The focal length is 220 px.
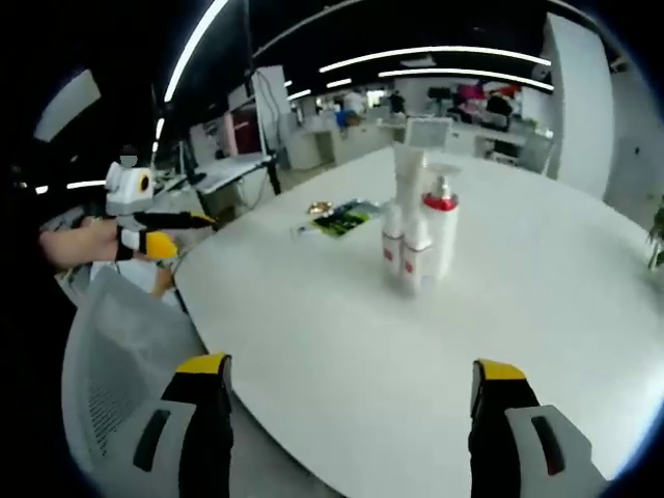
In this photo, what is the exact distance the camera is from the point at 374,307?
0.288 metres

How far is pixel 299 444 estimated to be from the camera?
158mm

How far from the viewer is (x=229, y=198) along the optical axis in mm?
2136

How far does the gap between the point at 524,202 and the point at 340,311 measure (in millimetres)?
588

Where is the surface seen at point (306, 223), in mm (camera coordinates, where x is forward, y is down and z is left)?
(509, -85, 93)

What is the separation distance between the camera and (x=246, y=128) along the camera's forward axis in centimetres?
65.4

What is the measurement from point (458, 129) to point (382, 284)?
7.846 ft

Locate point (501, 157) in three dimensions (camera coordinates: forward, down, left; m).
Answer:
(1.610, -1.022, -1.547)

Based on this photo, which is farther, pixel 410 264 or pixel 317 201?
pixel 317 201

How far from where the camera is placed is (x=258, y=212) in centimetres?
63.2

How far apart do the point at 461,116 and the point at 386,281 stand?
413.0 cm

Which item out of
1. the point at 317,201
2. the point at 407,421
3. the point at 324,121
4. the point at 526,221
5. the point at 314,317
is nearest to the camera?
the point at 407,421

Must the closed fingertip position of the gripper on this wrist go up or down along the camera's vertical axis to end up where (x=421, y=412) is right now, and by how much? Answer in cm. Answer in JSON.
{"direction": "down", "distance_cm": 9.6}

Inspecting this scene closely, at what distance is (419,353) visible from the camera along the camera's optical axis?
0.224m

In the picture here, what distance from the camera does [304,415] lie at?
0.605ft

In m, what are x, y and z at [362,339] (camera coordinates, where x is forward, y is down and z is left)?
(0.252, 0.096, -0.020)

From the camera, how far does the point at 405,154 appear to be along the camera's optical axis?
0.782 feet

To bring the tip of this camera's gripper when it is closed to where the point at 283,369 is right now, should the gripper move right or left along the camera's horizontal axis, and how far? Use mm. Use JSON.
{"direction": "left", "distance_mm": 85}

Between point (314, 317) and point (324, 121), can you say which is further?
point (324, 121)

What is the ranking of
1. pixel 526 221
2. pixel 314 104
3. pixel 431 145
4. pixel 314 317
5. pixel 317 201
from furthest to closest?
pixel 314 104
pixel 431 145
pixel 317 201
pixel 526 221
pixel 314 317

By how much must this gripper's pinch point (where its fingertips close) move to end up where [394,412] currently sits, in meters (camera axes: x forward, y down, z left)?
(0.048, 0.096, -0.037)

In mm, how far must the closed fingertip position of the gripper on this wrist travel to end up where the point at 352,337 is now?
135

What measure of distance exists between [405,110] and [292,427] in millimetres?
4770

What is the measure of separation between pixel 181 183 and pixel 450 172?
1.555 meters

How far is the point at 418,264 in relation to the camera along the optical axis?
25.2cm

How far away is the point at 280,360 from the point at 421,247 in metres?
0.216

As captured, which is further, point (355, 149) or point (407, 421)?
point (355, 149)
